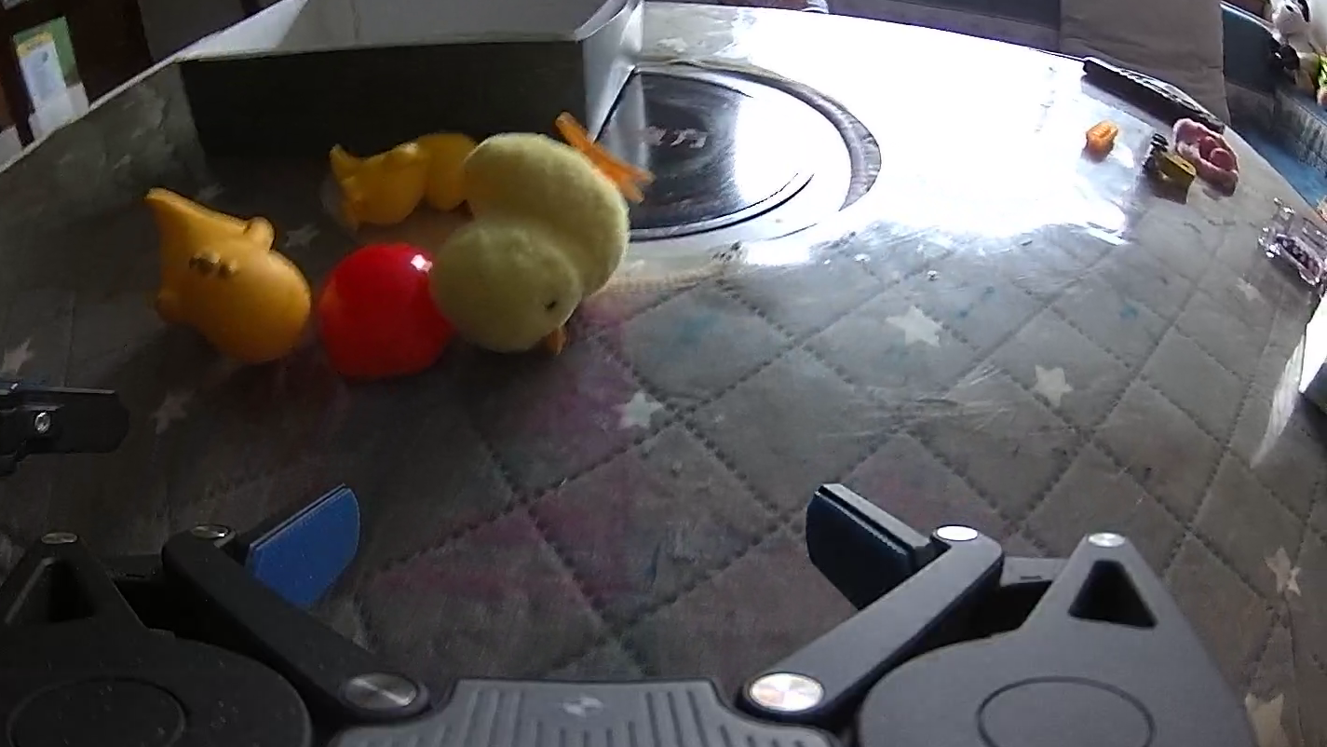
From this photo, how wide is the fuzzy yellow plush duck?

0.054 m.

Which sits closer to the camera, the red ball or the smaller orange toy @ (x=395, y=175), in this frame?

The red ball.

Of the fuzzy yellow plush duck and the dark round disc, which has the smaller depth?

The fuzzy yellow plush duck.

Quick one: depth of the large orange rubber toy @ (x=228, y=284)?

0.211 m.

